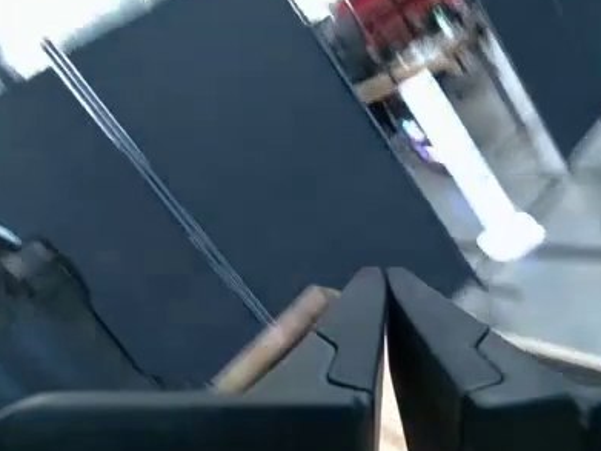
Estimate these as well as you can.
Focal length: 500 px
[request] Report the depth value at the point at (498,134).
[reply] About 330.2cm.
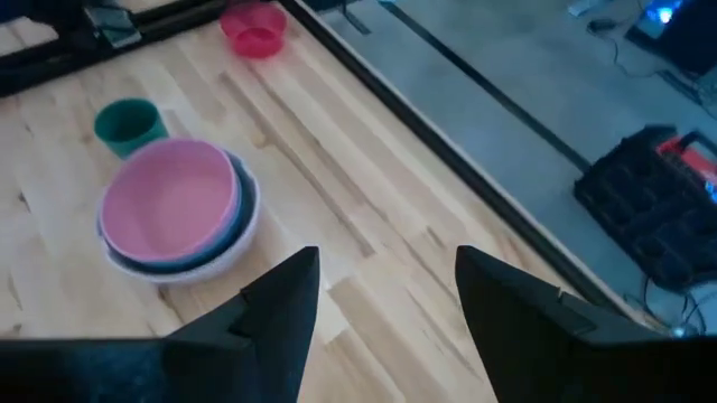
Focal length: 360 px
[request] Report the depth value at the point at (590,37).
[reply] About 212.4cm.
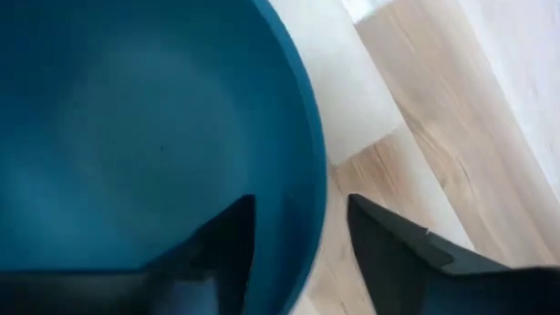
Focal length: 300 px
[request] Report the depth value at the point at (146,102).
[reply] About 13.2cm.
